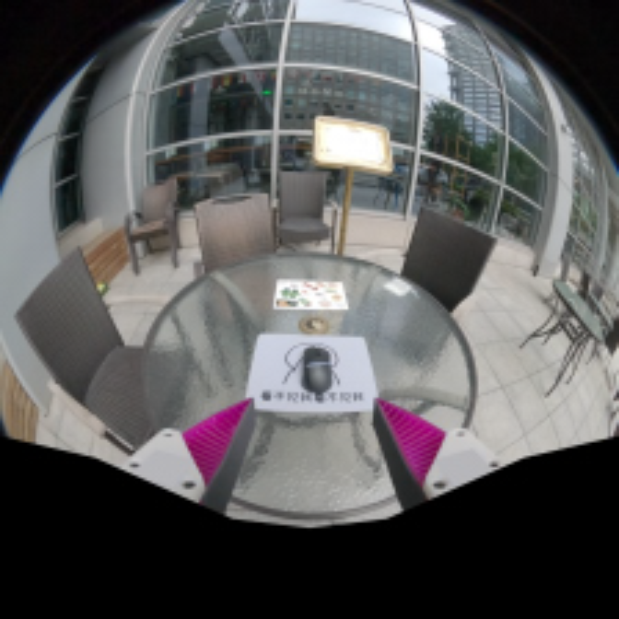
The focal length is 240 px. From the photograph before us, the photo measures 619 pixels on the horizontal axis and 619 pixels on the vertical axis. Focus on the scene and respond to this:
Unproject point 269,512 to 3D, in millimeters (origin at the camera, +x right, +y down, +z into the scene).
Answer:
(-64, 319, 268)

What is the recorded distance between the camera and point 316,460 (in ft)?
1.171

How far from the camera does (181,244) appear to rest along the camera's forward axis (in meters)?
2.879

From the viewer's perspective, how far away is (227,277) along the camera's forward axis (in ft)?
2.656

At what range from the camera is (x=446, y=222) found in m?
1.176

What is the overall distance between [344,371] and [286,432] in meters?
0.187

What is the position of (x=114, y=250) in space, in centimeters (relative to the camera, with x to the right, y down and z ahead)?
(-247.8, -74.3, 222.3)

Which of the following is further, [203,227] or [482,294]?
[482,294]

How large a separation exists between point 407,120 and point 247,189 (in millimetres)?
2284

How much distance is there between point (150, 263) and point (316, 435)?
119.44 inches

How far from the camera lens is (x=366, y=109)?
2.084m

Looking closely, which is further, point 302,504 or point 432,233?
point 432,233

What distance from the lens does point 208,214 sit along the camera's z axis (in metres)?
1.313

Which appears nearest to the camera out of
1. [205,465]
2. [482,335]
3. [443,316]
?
[205,465]

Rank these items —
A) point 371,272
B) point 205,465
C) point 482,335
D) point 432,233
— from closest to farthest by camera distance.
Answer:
point 205,465, point 371,272, point 432,233, point 482,335

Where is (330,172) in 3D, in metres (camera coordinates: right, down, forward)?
(0.262, -1.774, 2.797)

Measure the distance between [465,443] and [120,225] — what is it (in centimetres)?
363.9

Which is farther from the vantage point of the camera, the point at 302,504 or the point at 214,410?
the point at 214,410

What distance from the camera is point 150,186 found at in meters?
2.230

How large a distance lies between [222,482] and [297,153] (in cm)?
311.6

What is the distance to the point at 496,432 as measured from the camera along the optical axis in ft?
3.383

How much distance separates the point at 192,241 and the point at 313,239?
68.60 inches

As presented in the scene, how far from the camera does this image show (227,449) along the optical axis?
0.093 meters
